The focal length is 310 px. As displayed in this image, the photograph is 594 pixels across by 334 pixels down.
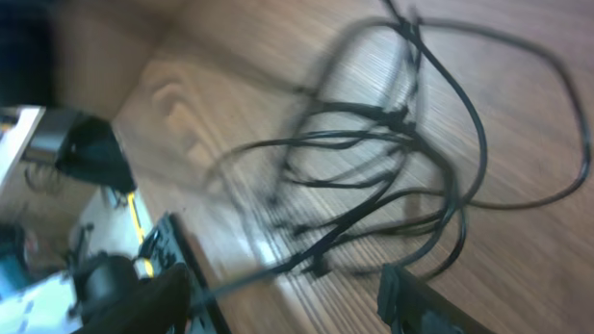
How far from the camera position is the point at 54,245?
2356 mm

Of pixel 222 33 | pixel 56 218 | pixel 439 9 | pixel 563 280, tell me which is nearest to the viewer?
pixel 563 280

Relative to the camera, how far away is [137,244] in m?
1.92

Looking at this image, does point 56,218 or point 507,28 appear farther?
point 56,218

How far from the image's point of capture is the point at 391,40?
376 mm

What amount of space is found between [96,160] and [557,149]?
2.20 metres

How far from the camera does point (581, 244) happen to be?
24.2cm

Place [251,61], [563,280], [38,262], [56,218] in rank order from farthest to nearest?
[56,218] → [38,262] → [251,61] → [563,280]

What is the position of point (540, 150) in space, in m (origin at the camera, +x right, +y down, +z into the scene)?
(0.208, -0.014, 0.270)

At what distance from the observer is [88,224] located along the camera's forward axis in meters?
2.35

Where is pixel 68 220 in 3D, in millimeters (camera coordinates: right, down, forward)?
(-1830, 433, 2440)

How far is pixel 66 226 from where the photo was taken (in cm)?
246.1

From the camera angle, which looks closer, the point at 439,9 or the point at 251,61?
the point at 439,9

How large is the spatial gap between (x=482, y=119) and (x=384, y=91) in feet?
0.35

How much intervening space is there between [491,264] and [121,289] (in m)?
0.37

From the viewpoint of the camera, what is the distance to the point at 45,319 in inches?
11.45

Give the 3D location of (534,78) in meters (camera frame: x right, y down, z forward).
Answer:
(0.215, -0.080, 0.285)

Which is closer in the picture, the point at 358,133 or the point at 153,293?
the point at 153,293

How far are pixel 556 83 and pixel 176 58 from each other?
2.092 ft

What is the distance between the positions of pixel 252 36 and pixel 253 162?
0.749 ft

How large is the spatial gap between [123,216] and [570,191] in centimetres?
232.7

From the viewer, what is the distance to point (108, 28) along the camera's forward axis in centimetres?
65.3

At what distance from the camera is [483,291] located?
0.27 metres
